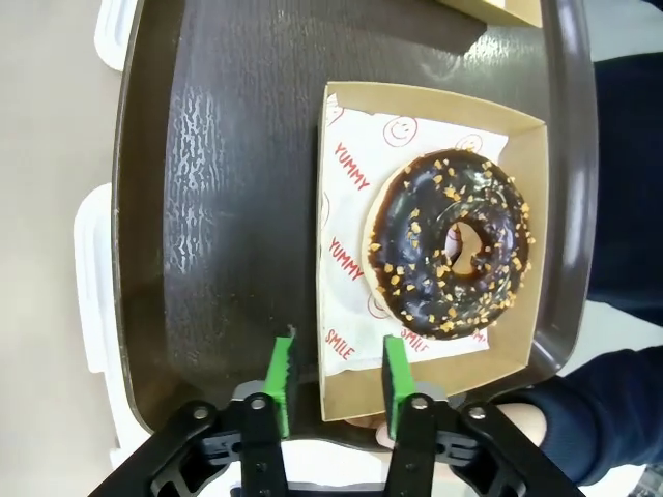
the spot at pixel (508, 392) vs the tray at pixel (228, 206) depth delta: 5 cm.
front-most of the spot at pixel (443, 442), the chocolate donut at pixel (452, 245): The spot at pixel (443, 442).
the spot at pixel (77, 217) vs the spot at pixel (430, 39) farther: The spot at pixel (77, 217).
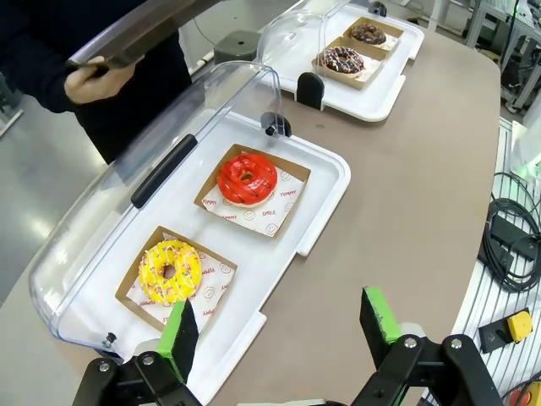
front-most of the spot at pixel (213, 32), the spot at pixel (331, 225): The spot at pixel (331, 225).
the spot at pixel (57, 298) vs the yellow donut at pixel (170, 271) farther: The yellow donut at pixel (170, 271).
